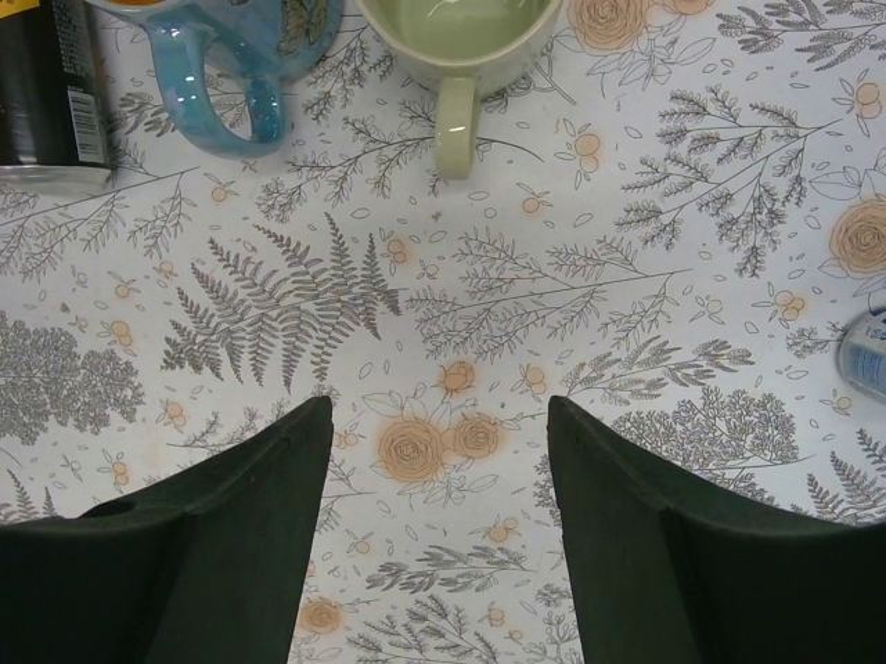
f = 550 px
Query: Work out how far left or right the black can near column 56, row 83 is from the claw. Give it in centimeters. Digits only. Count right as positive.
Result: -18.8
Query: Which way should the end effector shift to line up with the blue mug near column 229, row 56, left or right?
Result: left
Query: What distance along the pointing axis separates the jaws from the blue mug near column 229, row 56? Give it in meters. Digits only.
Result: 0.158
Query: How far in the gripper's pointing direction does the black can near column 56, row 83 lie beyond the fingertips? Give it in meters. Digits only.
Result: 0.181
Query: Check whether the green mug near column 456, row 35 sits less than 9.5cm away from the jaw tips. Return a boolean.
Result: False
